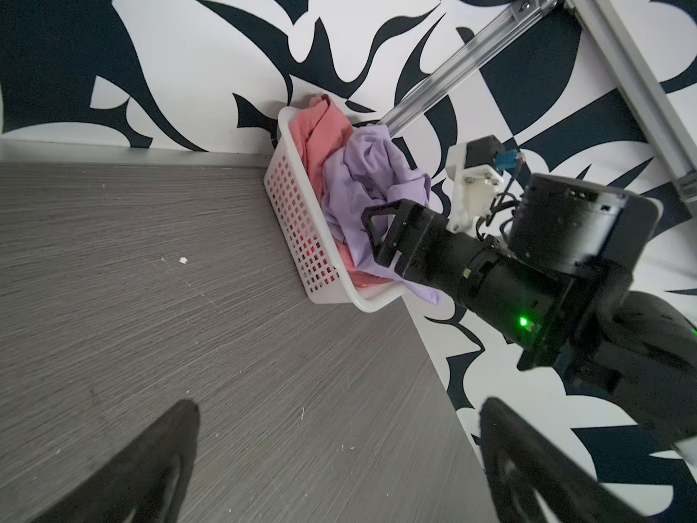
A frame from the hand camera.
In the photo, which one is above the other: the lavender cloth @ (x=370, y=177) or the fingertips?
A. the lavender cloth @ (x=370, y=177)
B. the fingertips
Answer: A. the lavender cloth @ (x=370, y=177)
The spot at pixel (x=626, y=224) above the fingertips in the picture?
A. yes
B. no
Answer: A. yes
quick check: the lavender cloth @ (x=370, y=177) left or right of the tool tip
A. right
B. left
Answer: A. right
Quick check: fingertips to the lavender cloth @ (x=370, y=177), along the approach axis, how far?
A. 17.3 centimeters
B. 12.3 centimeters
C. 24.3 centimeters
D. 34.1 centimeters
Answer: D. 34.1 centimeters
